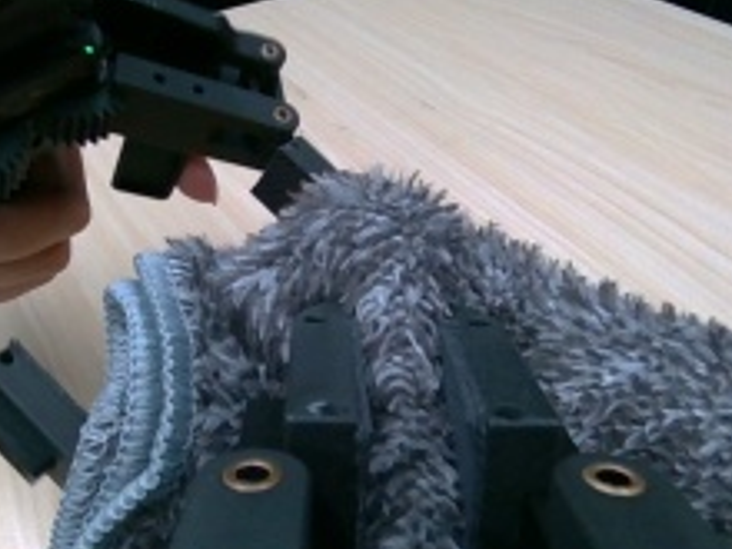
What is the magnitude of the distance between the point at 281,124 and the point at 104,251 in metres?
0.187

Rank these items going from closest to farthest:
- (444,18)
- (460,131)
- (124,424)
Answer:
(124,424) < (460,131) < (444,18)

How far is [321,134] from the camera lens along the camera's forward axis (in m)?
0.436

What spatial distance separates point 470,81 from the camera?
0.488 metres

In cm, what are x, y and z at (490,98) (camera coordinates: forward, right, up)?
(47.1, 7.8, 11.2)

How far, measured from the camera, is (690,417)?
0.096 metres

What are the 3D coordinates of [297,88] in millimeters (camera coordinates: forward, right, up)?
(483, -46, 123)

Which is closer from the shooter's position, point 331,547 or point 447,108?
point 331,547

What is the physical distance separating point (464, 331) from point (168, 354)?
0.131 ft

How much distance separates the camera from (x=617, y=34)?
1.786ft

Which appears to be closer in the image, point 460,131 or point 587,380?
point 587,380

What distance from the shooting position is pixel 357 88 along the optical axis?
482 millimetres

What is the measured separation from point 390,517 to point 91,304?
269 mm

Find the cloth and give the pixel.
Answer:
(544, 357)

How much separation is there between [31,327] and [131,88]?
6.66 inches

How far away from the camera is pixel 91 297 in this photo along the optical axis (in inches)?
12.70

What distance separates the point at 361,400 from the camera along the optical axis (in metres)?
0.080

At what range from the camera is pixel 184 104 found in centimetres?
18.5
